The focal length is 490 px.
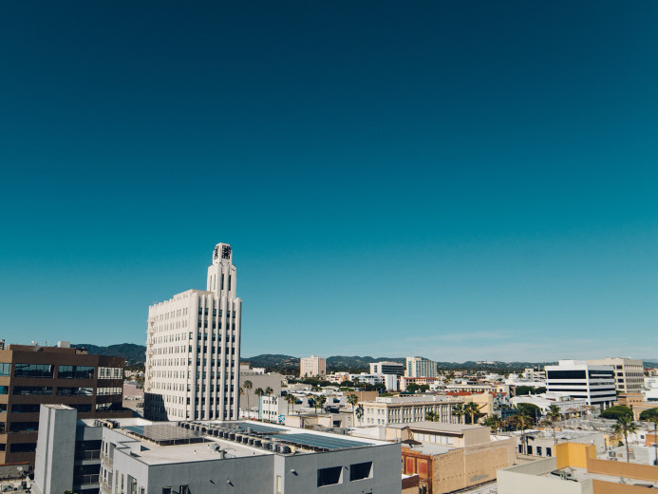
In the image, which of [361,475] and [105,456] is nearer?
[361,475]

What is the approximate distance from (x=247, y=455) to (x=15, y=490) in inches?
1937

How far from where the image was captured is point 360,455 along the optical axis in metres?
59.8

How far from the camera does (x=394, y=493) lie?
6354cm

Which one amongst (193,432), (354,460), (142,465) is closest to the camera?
(142,465)

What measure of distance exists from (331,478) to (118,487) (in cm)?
2423

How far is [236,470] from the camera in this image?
51.8 meters

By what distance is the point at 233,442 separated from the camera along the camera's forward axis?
67278 millimetres

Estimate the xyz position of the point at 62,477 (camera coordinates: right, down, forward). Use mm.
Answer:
(-41427, 35974, 77004)

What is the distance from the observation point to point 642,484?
206 ft

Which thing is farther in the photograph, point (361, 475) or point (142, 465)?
point (361, 475)

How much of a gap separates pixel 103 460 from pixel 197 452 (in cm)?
2522

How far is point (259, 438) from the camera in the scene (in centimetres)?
6714

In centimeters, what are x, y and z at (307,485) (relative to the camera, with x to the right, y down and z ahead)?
(-240, 2641, 5443)

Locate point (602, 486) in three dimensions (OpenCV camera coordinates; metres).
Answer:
(33.24, 29.31, 60.08)

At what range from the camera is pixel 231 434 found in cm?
6965

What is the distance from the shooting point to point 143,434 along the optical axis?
227 feet

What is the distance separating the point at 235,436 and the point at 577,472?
49542mm

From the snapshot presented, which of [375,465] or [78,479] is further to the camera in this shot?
[78,479]

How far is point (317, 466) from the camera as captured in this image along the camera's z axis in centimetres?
5515

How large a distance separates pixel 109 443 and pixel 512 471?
184 ft

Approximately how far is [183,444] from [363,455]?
928 inches

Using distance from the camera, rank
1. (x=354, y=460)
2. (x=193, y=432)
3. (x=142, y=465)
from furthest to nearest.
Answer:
(x=193, y=432) > (x=354, y=460) > (x=142, y=465)
